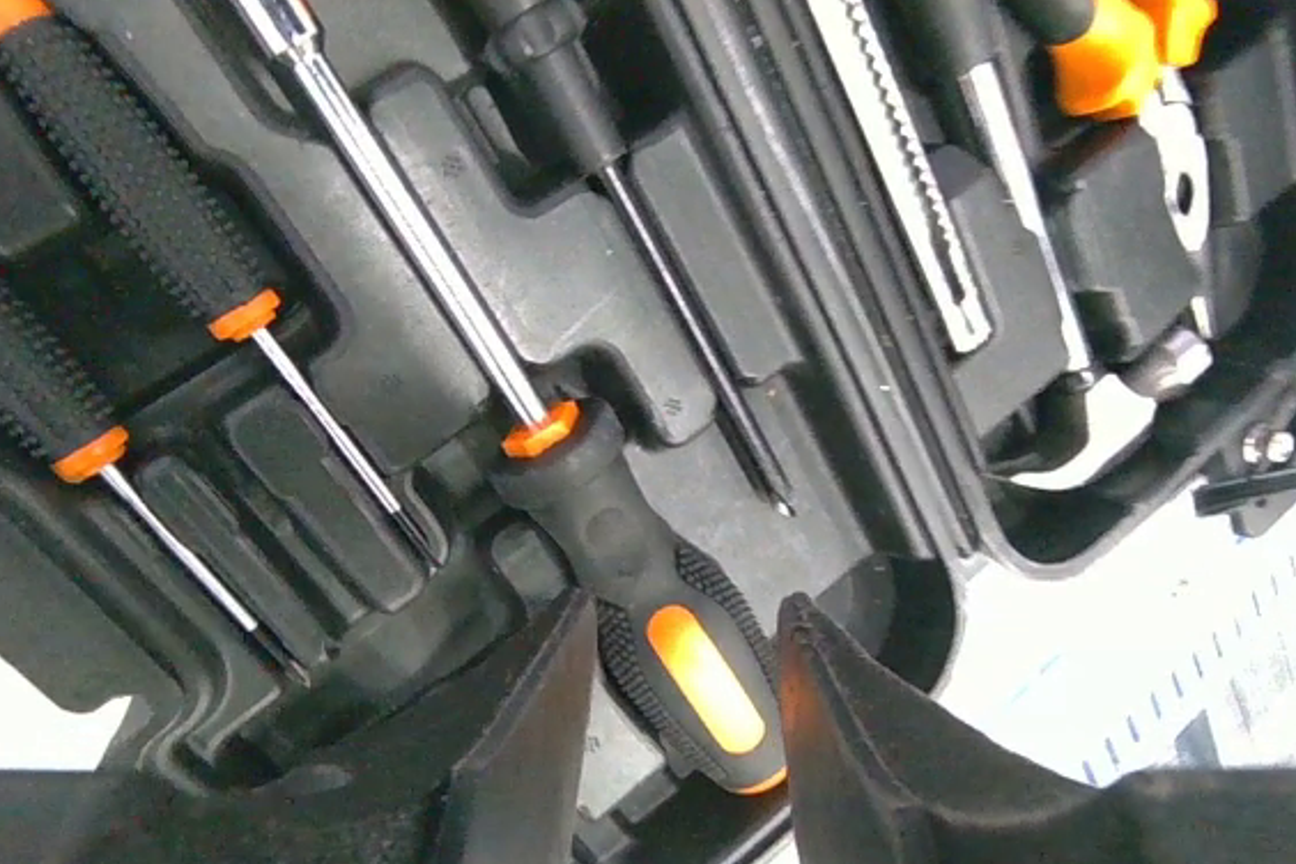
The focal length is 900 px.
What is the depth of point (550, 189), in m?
0.150
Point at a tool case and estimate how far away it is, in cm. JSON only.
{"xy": [895, 433], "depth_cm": 18.4}
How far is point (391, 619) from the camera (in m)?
0.165
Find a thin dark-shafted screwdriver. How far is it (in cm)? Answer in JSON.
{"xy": [21, 375], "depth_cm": 12.1}
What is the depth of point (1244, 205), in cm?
22.6
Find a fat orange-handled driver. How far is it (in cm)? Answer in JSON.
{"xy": [685, 651], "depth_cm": 16.9}
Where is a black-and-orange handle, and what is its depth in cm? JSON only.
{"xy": [88, 111], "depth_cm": 12.1}
